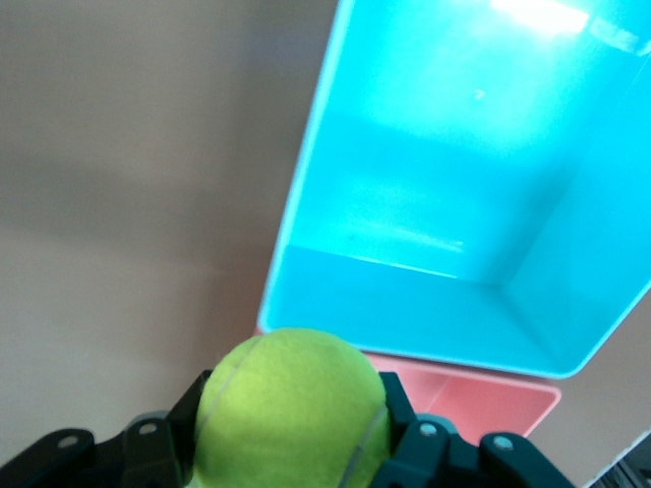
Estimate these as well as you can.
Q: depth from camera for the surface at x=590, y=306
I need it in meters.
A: 0.28 m
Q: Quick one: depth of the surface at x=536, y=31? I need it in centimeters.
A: 26 cm
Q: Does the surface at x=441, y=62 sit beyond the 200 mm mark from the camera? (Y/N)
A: Y
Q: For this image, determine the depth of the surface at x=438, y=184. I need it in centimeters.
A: 31 cm
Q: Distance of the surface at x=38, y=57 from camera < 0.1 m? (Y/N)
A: N
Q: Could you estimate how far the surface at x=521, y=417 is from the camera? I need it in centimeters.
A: 33 cm
